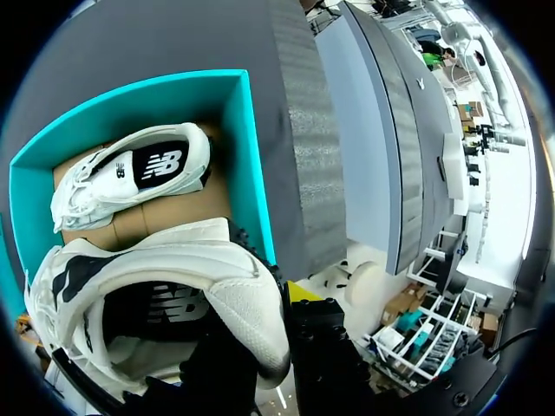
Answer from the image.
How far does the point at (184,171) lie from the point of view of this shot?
Roughly 164 mm

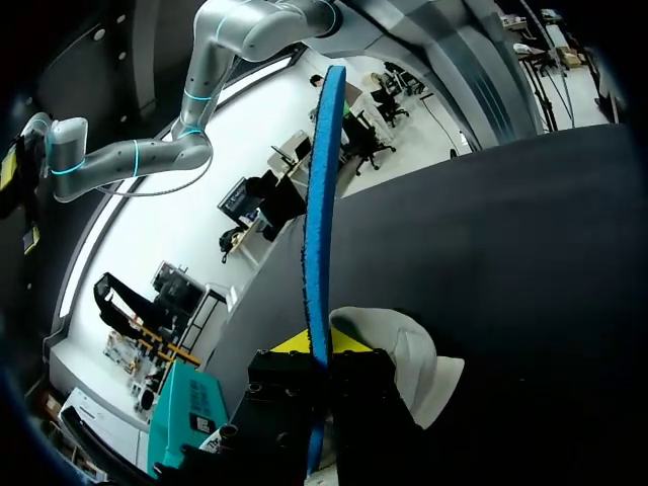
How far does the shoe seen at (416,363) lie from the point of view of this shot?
Roughly 117 mm

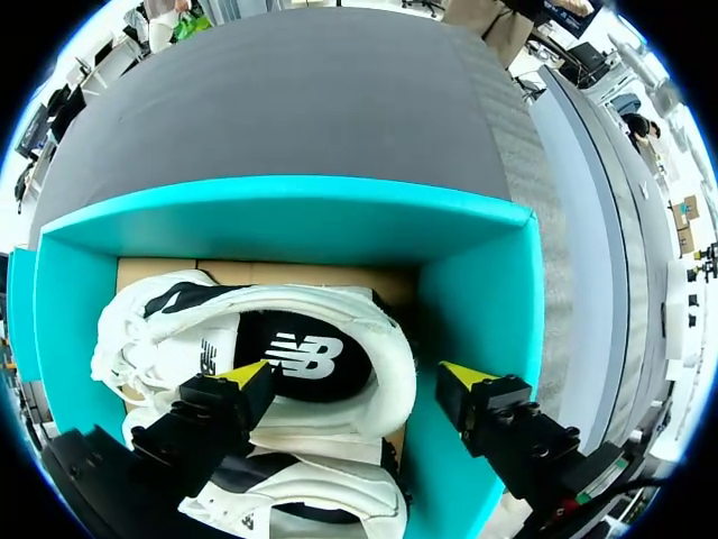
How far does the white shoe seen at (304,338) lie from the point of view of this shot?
Roughly 145 mm

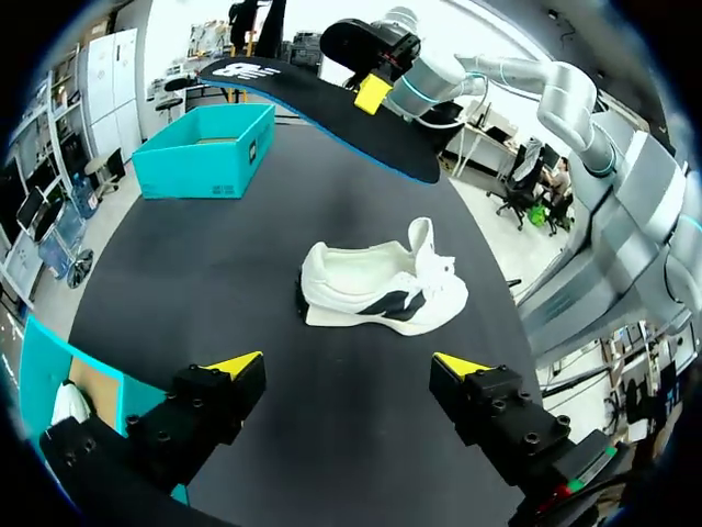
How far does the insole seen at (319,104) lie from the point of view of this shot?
Roughly 149 mm

